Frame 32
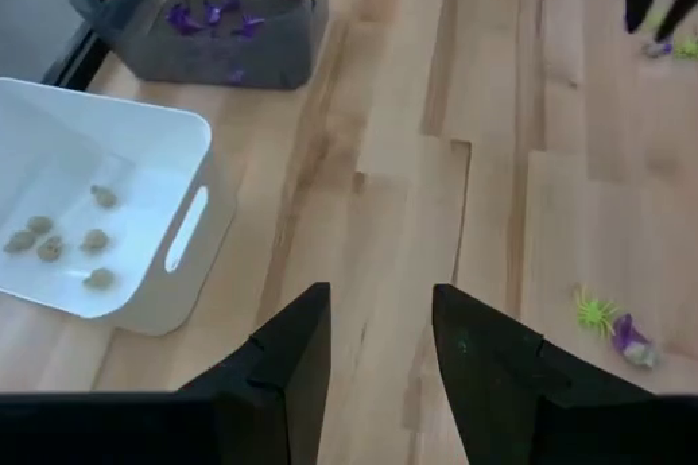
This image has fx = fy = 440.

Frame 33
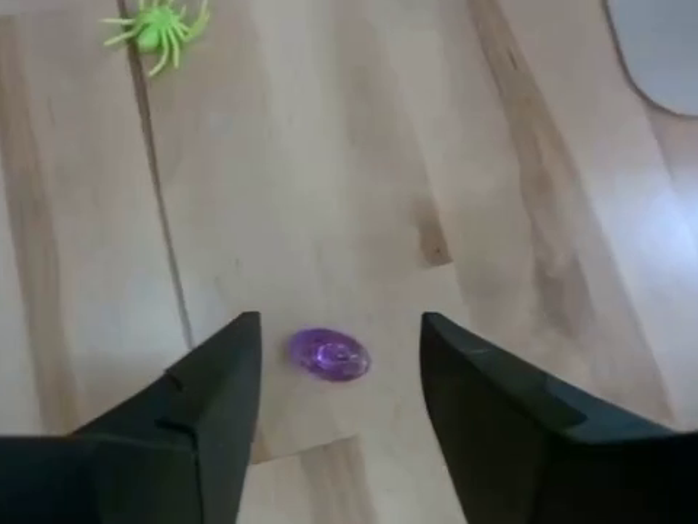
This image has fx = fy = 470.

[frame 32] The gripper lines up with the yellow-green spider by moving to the right.
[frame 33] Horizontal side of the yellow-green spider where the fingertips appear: right
